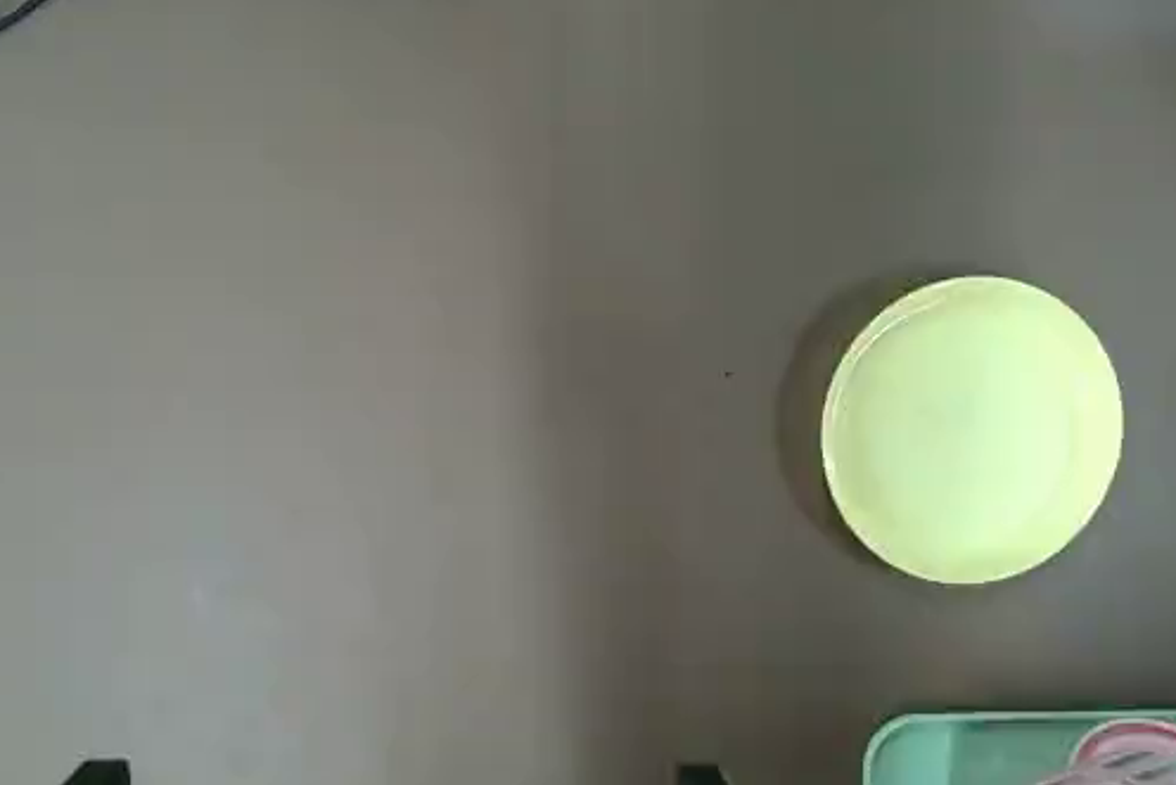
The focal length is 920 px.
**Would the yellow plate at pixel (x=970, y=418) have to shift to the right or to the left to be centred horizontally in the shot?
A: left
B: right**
A

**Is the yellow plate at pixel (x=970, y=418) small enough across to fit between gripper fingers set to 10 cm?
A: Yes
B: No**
B

